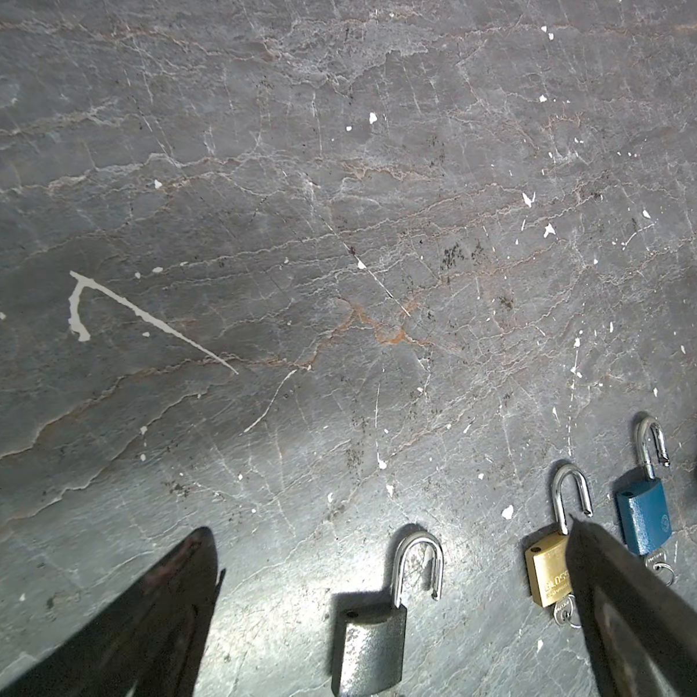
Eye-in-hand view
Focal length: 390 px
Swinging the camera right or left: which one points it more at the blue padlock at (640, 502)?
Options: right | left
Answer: right
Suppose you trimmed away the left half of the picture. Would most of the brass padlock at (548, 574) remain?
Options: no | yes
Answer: yes
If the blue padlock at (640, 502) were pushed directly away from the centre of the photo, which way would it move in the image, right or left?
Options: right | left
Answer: right
